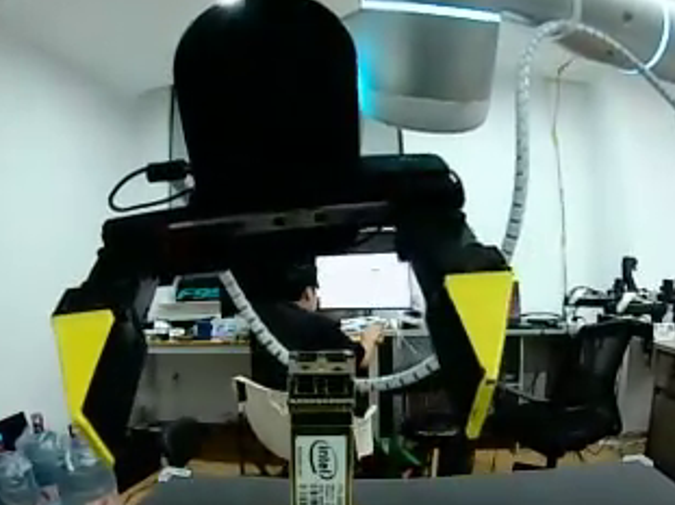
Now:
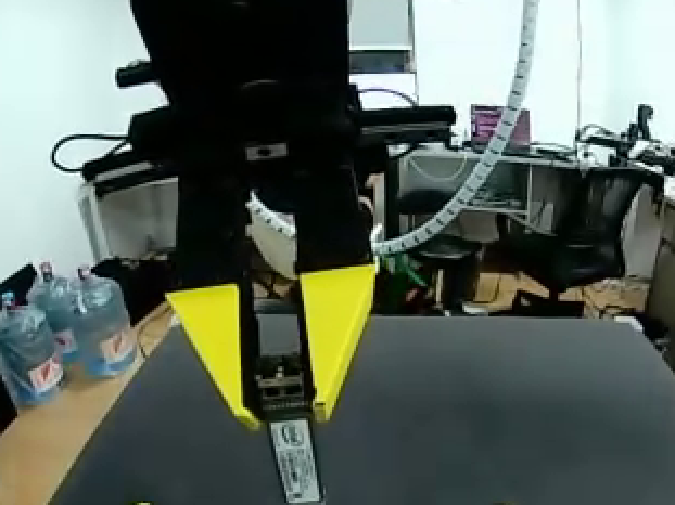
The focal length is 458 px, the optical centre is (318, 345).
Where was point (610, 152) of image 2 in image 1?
[598, 311]
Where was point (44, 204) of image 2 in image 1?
[42, 356]
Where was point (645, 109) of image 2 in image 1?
[629, 261]
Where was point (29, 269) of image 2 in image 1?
[20, 417]
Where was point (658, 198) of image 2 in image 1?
[649, 346]
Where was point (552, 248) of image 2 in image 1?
[547, 413]
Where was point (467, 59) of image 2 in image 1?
hidden
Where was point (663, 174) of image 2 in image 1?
[651, 322]
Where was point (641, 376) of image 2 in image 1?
[659, 499]
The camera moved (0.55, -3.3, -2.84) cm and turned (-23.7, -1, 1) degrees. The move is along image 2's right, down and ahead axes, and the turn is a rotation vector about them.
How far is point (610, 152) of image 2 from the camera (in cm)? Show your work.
Match in image 1: (598, 311)
Lens distortion: too large to triangulate
Estimated depth ≈ 189.4 cm
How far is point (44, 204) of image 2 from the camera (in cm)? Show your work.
Match in image 1: (42, 356)
Lens distortion: too large to triangulate
Estimated depth ≈ 212.2 cm
